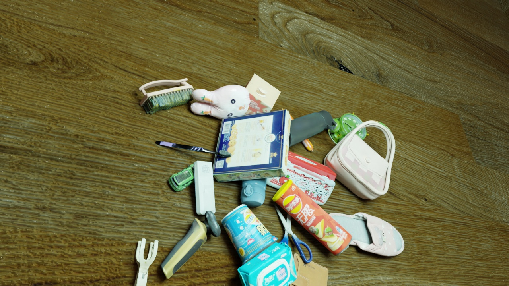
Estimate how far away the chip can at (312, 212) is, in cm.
93.2
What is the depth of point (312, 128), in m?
1.018
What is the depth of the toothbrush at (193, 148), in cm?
88.6
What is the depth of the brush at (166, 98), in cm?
93.8
